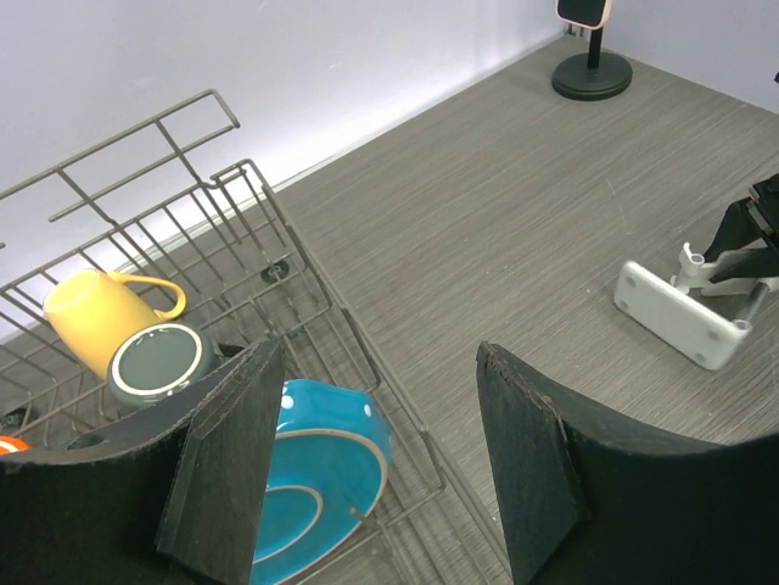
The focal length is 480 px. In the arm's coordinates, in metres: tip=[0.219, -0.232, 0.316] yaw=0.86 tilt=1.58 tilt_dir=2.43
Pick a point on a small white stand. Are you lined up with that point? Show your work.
Small white stand: pixel (688, 326)
Going straight down, the gripper lands at: (457, 558)
Offset right in the picture ≈ 0.219 m
Offset up in the picture ≈ 0.159 m
Picture right, in the arm's axes = (cos(yaw), sin(yaw)) = (cos(0.86), sin(0.86)) = (0.652, 0.758)
Picture up, in the arm's axes = (-sin(yaw), cos(yaw)) = (-0.758, 0.652)
Move = offset right · picture right + offset up · picture up = 0.219 · (0.652, 0.758) + 0.159 · (-0.758, 0.652) = (0.022, 0.270) m
New position = tip + move = (0.219, -0.232) + (0.022, 0.270) = (0.241, 0.038) m
Length of the move = √(0.022² + 0.270²) = 0.271 m
Lined up (within 0.02 m)? 0.271 ≥ 0.02, so no
